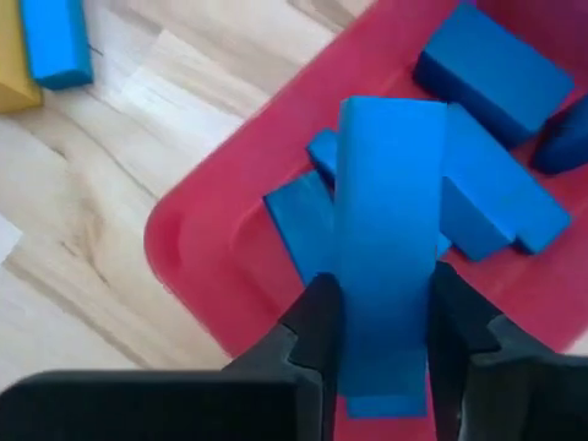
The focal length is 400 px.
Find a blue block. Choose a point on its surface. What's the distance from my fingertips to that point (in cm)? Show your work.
Where the fingertips would meet: pixel (367, 290), depth ~ 10.9 cm
Blue block: pixel (482, 69), depth ~ 16.8 cm
Ahead = object depth - fingertip depth = 16.8 - 10.9 = 5.9 cm
Right of the fingertips ~ 5.5 cm
Down from the fingertips ~ -8.4 cm
Straight-line distance = sqrt(ahead**2 + right**2 + down**2) = sqrt(5.9**2 + 5.5**2 + (-8.4)**2) = 11.6 cm
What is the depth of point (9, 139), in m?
0.213
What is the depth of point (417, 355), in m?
0.076
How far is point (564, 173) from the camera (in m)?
0.189
